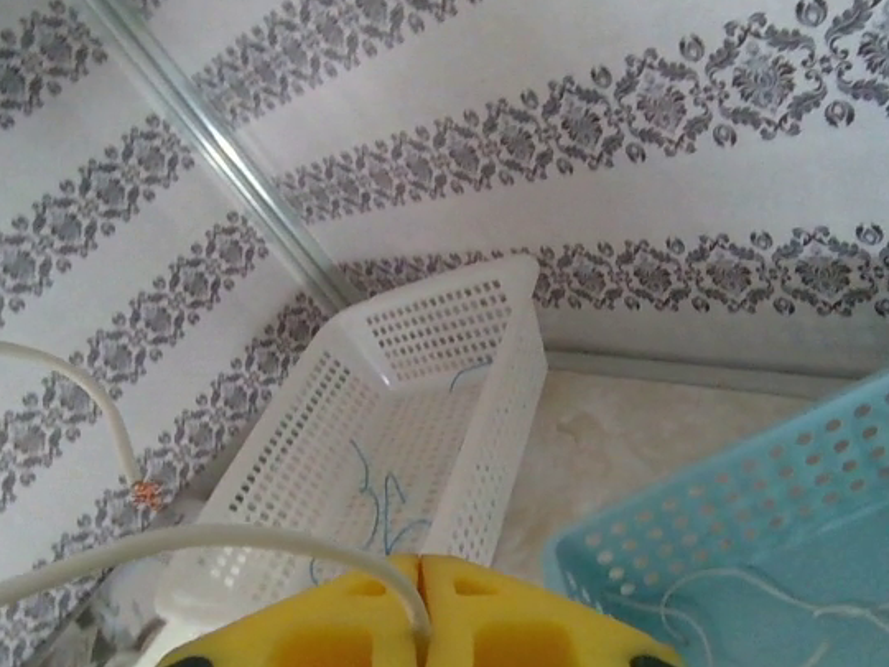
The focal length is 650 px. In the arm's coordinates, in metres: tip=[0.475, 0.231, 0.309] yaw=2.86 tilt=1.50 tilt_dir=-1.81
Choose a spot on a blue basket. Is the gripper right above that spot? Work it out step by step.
Blue basket: at (823, 503)
Going straight down, the gripper lands: below the picture
Offset right in the picture: about 0.097 m
Offset up in the picture: about 0.191 m
Picture right, in the arm's axes = (cos(yaw), sin(yaw)) = (cos(2.86), sin(2.86)) = (-0.961, 0.278)
Picture up, in the arm's axes = (-sin(yaw), cos(yaw)) = (-0.278, -0.961)
Move = offset right * picture right + offset up * picture up = 0.097 * (-0.961, 0.278) + 0.191 * (-0.278, -0.961) = (-0.146, -0.157) m
Goal = tip + move = (0.475, 0.231) + (-0.146, -0.157) = (0.329, 0.074) m
Distance to move = sqrt((-0.146)^2 + (-0.157)^2) = 0.214 m
Lined up (within 0.02 m)? 0.214 >= 0.02, so no
